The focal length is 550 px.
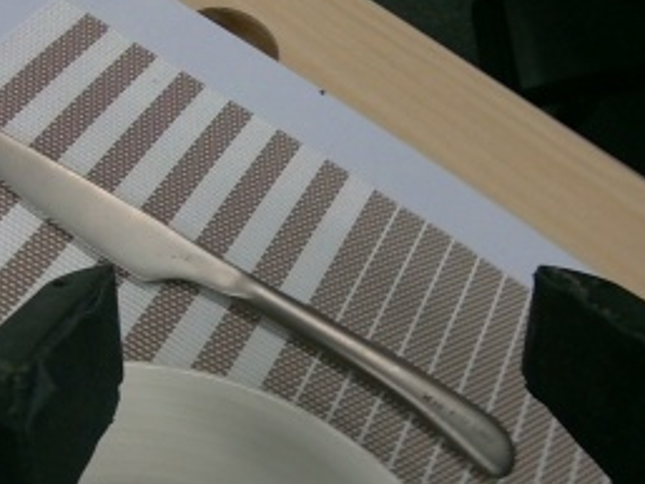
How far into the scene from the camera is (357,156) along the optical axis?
226 millimetres

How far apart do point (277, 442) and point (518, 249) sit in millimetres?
139

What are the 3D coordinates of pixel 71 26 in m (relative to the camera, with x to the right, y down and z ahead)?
(-0.100, -0.086, 0.211)

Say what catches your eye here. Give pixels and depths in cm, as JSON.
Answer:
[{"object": "knife", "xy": [159, 264], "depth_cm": 17.8}, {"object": "striped placemat", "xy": [335, 199], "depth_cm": 21.3}]

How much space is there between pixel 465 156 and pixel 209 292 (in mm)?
155

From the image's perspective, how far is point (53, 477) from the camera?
0.211 feet

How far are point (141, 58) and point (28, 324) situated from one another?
170 mm

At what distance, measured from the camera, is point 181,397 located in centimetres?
13.4

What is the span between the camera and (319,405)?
0.585 ft

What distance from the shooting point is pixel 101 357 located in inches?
3.21

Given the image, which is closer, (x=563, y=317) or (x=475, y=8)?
(x=563, y=317)

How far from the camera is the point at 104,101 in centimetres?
20.1

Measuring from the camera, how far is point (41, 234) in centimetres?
17.2

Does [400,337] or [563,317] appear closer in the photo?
[563,317]

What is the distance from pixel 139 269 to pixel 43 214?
3.7 cm

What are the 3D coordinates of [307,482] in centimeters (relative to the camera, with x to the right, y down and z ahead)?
(-0.4, 6.2, 13.7)

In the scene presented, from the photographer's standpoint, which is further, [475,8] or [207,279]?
[475,8]

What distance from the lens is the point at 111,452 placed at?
12.8 cm
